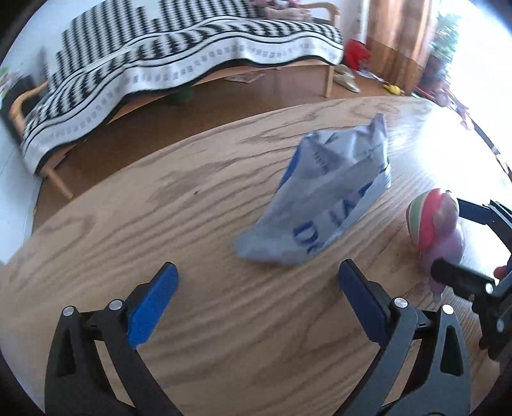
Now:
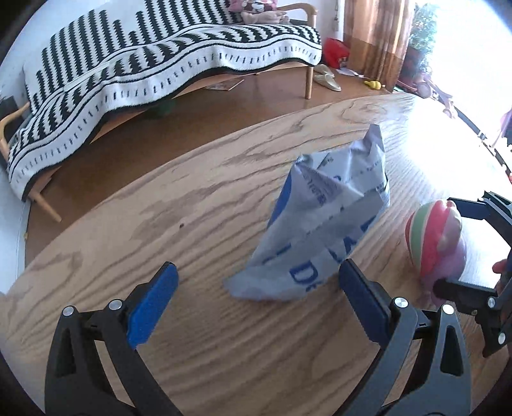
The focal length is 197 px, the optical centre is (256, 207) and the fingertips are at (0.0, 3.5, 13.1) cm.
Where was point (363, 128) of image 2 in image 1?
[371, 119]
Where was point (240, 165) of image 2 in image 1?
[255, 145]
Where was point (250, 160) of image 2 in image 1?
[264, 141]
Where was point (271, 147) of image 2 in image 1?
[285, 131]
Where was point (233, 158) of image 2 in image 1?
[249, 138]
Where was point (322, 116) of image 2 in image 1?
[335, 109]
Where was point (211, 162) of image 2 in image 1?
[227, 140]
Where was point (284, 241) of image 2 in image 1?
[289, 204]
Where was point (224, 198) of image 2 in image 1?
[237, 171]
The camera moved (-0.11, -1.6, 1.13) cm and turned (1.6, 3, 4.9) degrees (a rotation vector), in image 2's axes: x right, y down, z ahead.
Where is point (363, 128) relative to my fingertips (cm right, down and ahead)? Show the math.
In image 1: (371, 119)
Lens distortion: too large to triangulate
Depth ≈ 19.8 cm
Right of the camera ≈ 12.8 cm
Down from the camera ≈ -9.4 cm
From the fingertips = (right, down, depth) − fingertips = (12.8, -9.4, 19.8) − (0.0, 3.5, 13.1) = (12.8, -12.9, 6.7) cm
Between the fingers? no
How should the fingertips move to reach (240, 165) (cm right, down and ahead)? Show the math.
In image 1: (255, 145)
Lens distortion: too large to triangulate
Depth ≈ 16.2 cm
Right of the camera = (x − centre x) × depth ÷ focal length = (240 − 256) × 16.2 ÷ 197 = -1.3 cm
Down from the camera = (y − centre y) × depth ÷ focal length = (165 − 207) × 16.2 ÷ 197 = -3.5 cm
From the fingertips = (right, down, depth) − fingertips = (-1.3, -3.5, 16.2) − (0.0, 3.5, 13.1) = (-1.3, -7.0, 3.1) cm
Between the fingers? no
